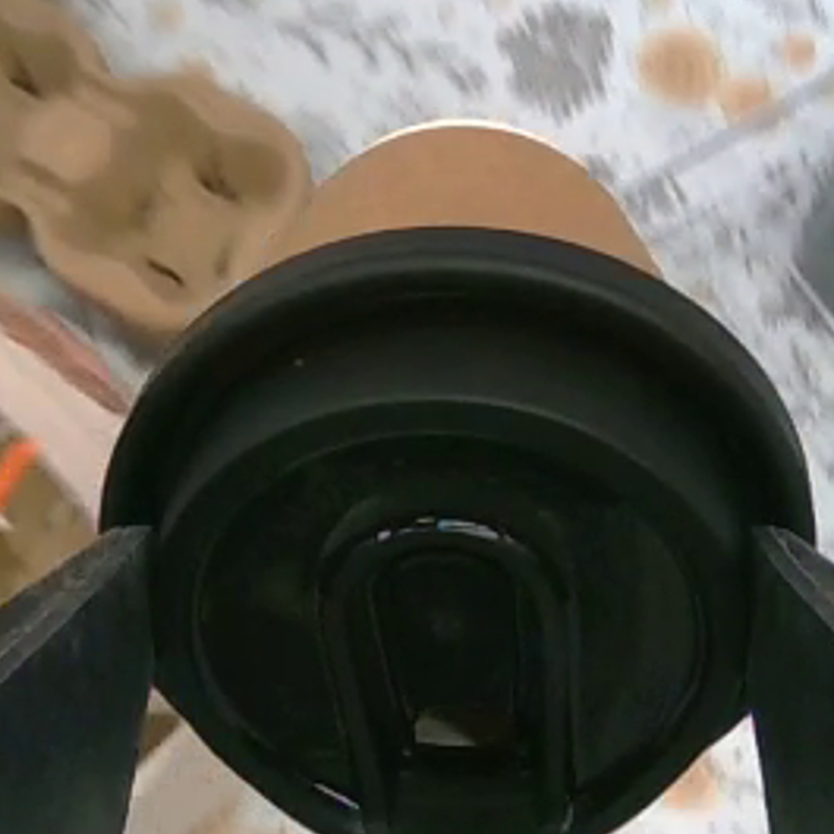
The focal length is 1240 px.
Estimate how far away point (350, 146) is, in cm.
59.6
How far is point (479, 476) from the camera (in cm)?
13.3
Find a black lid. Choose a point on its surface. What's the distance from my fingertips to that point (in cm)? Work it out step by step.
Where the fingertips would meet: at (452, 554), depth ≈ 14.9 cm
Black lid: at (451, 476), depth ≈ 13.3 cm
Ahead = object depth − fingertip depth = 13.3 − 14.9 = -1.6 cm
Right of the fingertips ≈ 0.0 cm
Down from the fingertips ≈ -1.0 cm
Straight-line distance = √(ahead² + right² + down²) = √((-1.6)² + 0.0² + (-1.0)²) = 1.9 cm
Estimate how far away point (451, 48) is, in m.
0.61
